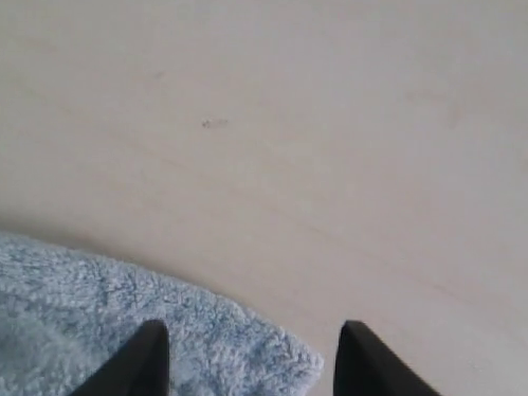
> With x growing to the right, is centre_x minus the light-blue fluffy towel @ (24,316)'s x less than zero?
No.
> Between the light-blue fluffy towel @ (24,316) and the image centre, which has the larger pixel x-coordinate, the centre or the object?
The centre.
